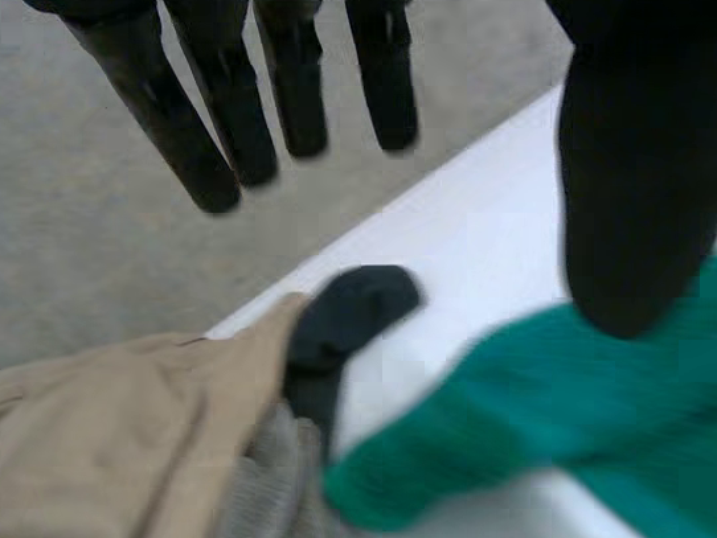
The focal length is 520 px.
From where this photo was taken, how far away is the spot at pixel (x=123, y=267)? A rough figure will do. 61cm.
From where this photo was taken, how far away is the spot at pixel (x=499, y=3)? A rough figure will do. 65cm.
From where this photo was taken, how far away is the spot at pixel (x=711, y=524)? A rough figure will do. 19cm.
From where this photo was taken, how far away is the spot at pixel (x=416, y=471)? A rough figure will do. 25cm.
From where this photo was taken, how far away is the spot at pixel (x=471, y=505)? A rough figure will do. 25cm.
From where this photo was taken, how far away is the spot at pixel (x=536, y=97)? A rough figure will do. 70cm.
